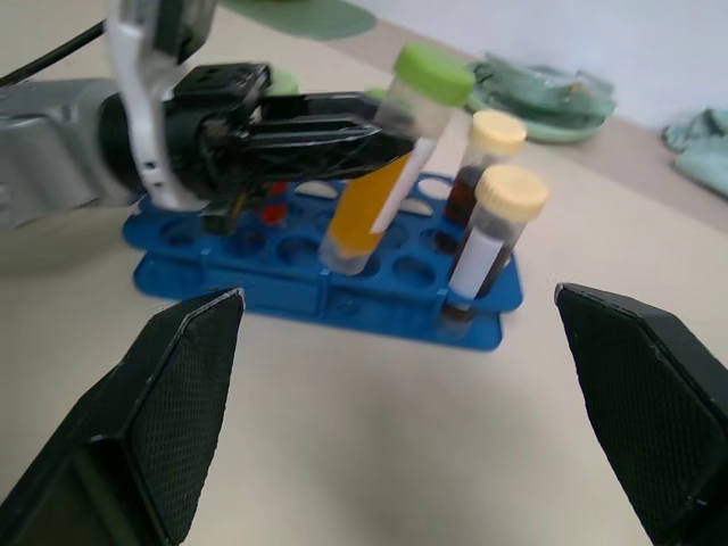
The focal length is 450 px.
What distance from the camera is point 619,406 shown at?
3.05 inches

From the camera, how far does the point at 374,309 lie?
295 millimetres

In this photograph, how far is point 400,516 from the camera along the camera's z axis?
0.705ft

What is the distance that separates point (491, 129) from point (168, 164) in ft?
0.582

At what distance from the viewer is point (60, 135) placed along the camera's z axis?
196 mm

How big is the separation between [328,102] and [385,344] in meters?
0.148

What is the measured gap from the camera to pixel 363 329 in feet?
0.940

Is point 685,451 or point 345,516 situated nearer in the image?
point 685,451

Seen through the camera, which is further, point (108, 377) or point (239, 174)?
point (239, 174)

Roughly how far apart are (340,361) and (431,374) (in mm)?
56

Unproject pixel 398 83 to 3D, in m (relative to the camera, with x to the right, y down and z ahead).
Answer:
(0.017, -0.080, 0.190)

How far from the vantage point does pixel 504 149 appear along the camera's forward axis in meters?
0.260

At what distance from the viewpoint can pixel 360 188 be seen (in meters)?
0.216

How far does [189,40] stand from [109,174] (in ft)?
0.237

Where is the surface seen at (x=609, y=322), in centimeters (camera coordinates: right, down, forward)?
(4.6, 0.9, 8.1)

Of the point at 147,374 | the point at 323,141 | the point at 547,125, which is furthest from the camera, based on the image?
the point at 547,125

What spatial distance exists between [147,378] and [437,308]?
227 millimetres

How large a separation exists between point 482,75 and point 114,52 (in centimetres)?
52.9

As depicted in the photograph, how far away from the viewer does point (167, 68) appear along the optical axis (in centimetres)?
18.6

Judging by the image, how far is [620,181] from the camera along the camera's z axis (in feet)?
1.616

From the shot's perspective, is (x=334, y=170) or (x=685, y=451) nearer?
(x=685, y=451)

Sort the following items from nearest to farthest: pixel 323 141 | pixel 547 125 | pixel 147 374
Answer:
1. pixel 147 374
2. pixel 323 141
3. pixel 547 125

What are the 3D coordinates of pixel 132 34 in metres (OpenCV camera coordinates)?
(-0.083, -0.088, 0.163)
